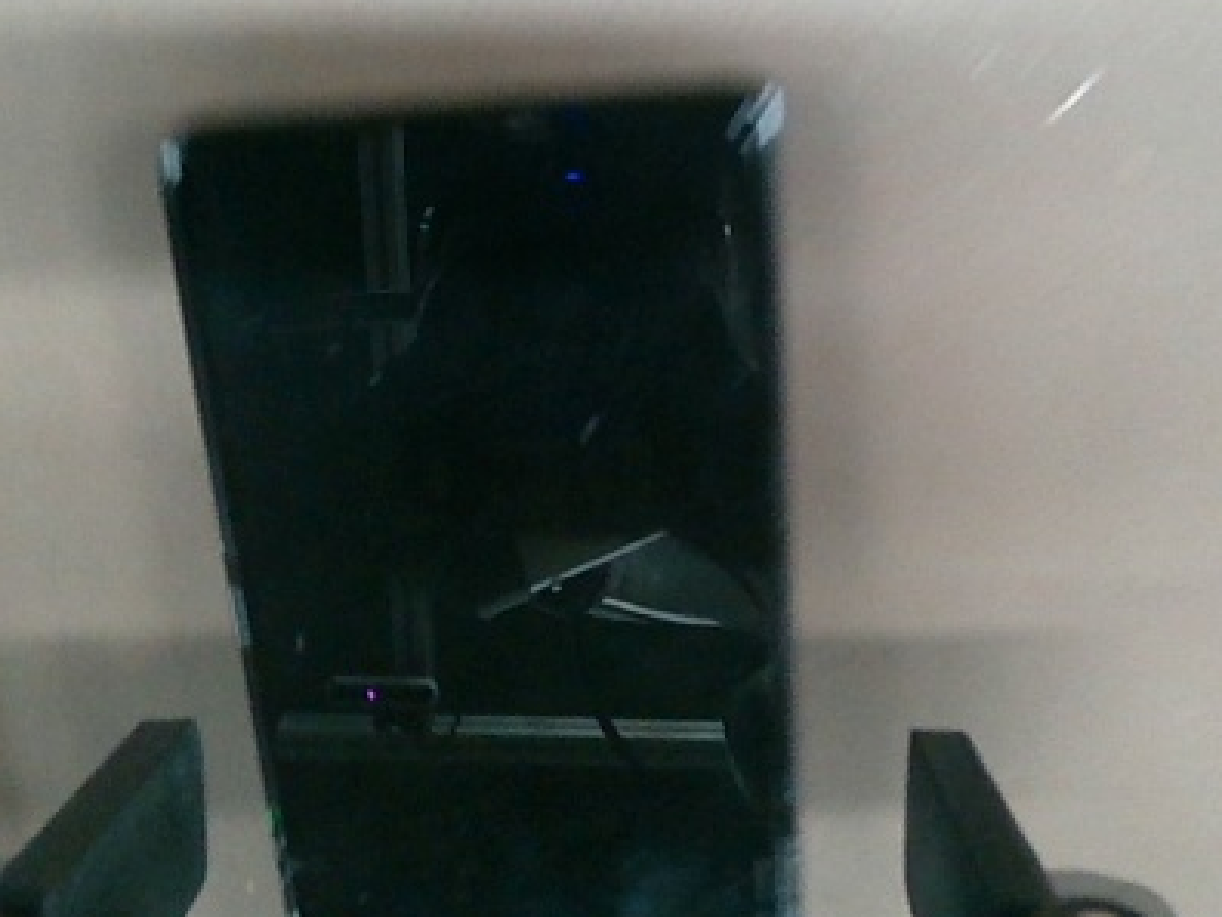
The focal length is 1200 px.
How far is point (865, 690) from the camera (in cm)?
17.2
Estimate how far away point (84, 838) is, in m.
0.121
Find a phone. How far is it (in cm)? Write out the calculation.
Position in the image: (486, 325)
Edge pixels: (231, 581), (786, 570)
Size in the image = √((786 − 231)² + (581 − 570)²) = 555 px
Actual size ≈ 7.1 cm
Depth = focal length × actual size ÷ size in the image = 1200 × 7.1 ÷ 555 = 15.4 cm
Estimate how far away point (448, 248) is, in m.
0.139
